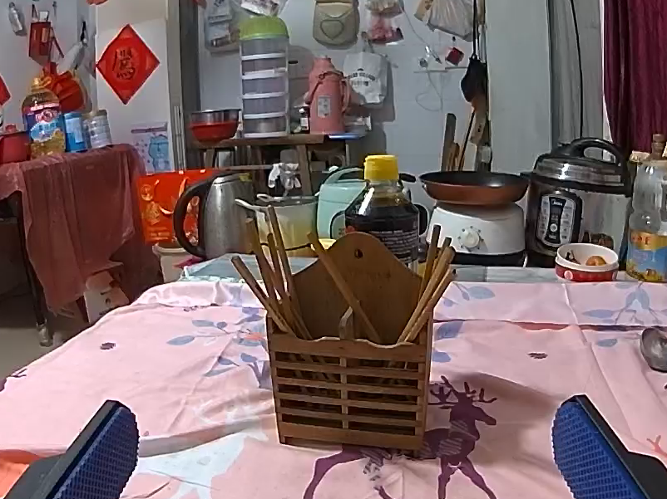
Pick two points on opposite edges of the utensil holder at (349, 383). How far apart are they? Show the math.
Physical size ~ 20.5 cm
Opposite edges: (315, 444), (346, 234)
Size in the image = sqrt((346 - 315)**2 + (444 - 234)**2) = 212 px
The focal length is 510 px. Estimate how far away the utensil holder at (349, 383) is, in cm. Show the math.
Distance from the camera = focal length * physical size / size in the image = 510 * 20.5 / 212 = 49.3 cm
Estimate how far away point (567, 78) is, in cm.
220.5
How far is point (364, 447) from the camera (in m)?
0.466
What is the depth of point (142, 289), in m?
2.435
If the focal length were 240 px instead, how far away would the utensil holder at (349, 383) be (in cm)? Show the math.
Distance from the camera = focal length * physical size / size in the image = 240 * 20.5 / 212 = 23.2 cm
